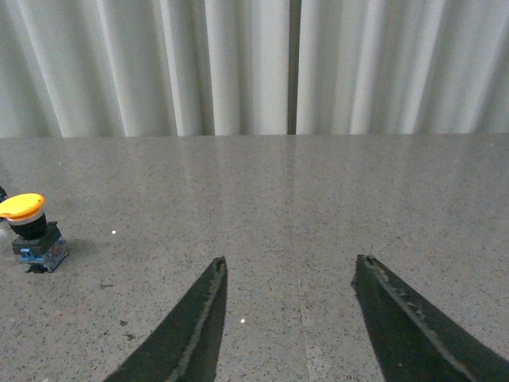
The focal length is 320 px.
Question: Would moving the gripper 40 centimeters in its pointing direction leave it still before the yellow cap?
Answer: no

Question: Is the gripper to the left of the yellow cap in the image?
Answer: no

